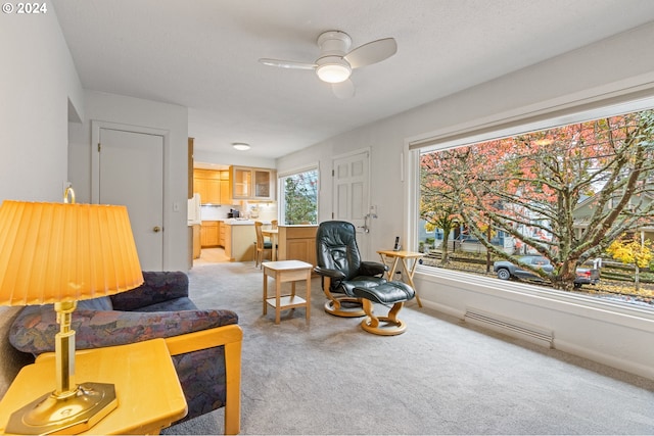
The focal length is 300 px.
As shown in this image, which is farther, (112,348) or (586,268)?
(586,268)

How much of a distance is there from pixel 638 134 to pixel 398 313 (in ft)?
8.26

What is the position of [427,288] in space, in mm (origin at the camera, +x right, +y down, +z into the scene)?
(1231, 862, 3707)

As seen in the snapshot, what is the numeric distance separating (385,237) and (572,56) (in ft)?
8.84

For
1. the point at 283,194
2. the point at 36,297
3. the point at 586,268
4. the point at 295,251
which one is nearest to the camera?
the point at 36,297

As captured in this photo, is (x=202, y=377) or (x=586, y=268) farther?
(x=586, y=268)

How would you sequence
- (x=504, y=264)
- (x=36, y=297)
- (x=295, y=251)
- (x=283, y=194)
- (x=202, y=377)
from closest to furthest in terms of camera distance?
(x=36, y=297) → (x=202, y=377) → (x=504, y=264) → (x=295, y=251) → (x=283, y=194)

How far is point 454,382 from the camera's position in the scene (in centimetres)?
204

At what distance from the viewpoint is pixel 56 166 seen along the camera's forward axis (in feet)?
7.32

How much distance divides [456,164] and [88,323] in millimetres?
3709

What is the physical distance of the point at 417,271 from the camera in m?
3.83

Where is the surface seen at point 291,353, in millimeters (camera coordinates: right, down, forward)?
(-280, 1080, 2408)

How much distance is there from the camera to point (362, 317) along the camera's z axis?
3.28 metres

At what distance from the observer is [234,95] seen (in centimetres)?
354

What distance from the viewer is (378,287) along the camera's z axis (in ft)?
9.63

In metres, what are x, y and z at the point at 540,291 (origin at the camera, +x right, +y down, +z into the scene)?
(1.95, 0.67, 2.78)

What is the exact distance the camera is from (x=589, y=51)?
2.38 meters

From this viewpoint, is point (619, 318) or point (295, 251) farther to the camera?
point (295, 251)

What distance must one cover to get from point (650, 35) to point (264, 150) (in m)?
5.72

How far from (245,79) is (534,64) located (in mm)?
2704

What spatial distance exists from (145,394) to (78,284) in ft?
1.28

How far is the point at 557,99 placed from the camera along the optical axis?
2.54 meters

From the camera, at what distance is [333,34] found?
7.40 feet
